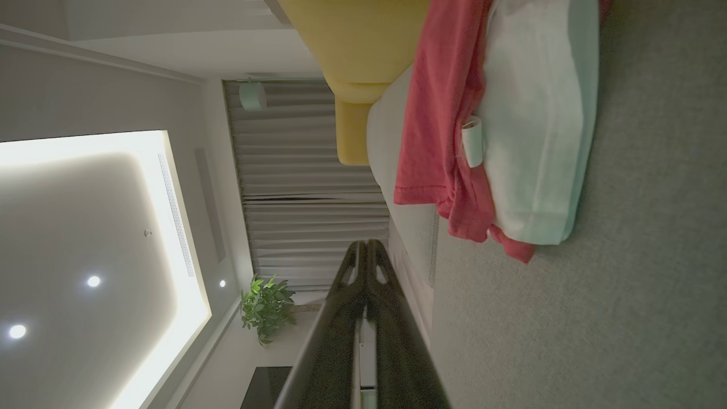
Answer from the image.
Q1. Along the viewing direction, how far away is the point at (366,178)? Answer in metres. Answer in a sentence.
A1. The depth is 3.71 metres.

Q2. Give the depth of the garment at (510,131) relative to the camera. Answer in metres. Answer in a sentence.
A2. That's 0.16 metres.

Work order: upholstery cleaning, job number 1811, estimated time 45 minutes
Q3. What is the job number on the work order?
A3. Job number 1811

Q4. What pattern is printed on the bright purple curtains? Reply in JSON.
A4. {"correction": "The curtains are not bright purple; they are a plain grey with no printed pattern visible."}

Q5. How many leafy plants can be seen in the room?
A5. There is one leafy plant.

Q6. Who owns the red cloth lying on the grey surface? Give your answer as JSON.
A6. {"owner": null, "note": "The photo can't show who owns the red cloth."}

